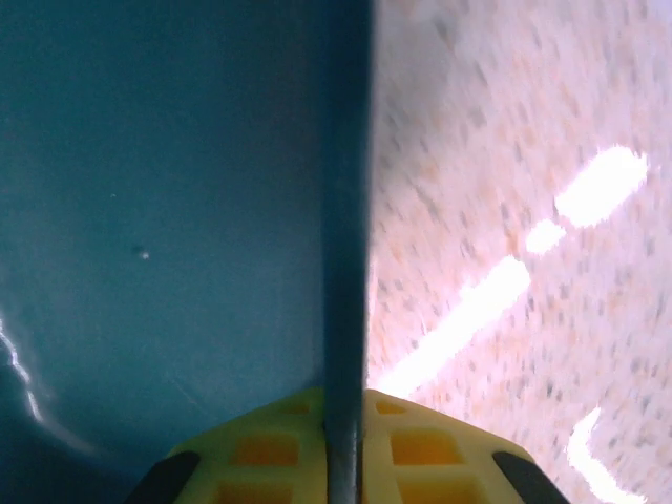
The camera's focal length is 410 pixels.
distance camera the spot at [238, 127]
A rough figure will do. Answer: 11 centimetres
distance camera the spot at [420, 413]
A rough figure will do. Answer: 8 centimetres
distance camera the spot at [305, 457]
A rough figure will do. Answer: 6 centimetres
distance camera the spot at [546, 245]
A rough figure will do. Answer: 12 centimetres
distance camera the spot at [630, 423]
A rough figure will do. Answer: 14 centimetres
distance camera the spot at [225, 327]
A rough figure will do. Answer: 14 centimetres
